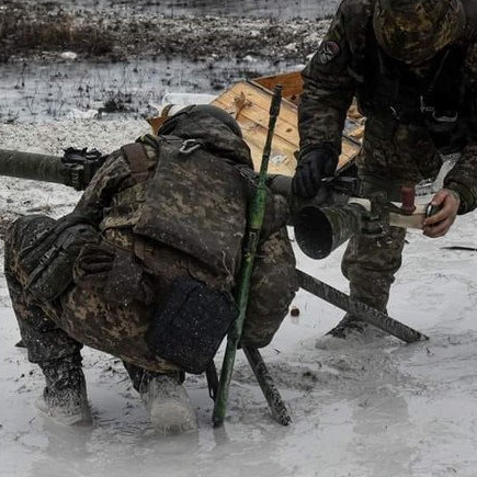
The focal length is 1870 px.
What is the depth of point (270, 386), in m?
7.167
